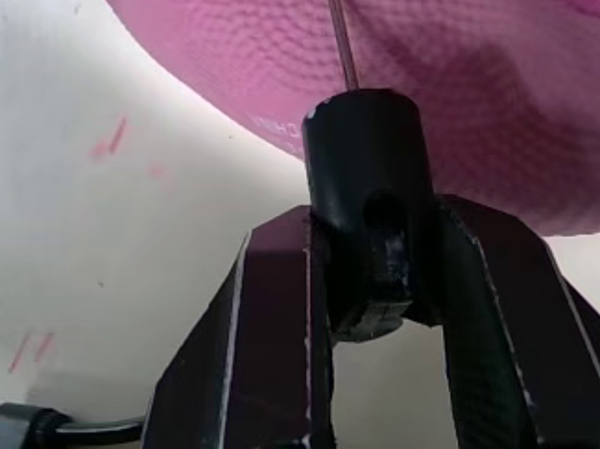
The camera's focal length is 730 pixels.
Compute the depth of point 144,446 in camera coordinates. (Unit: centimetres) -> 6.3
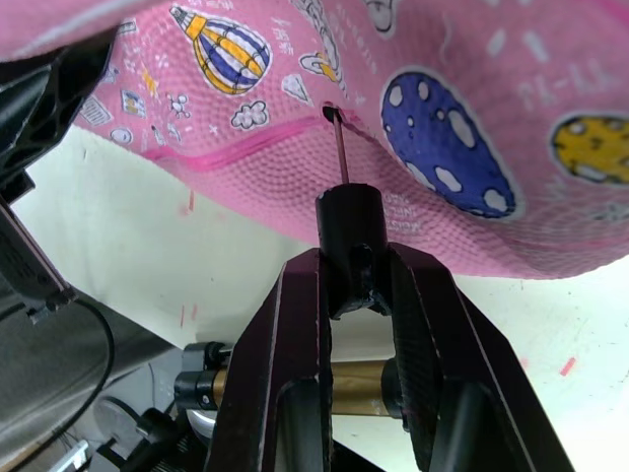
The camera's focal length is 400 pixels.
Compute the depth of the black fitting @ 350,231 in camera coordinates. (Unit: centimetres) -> 9.4
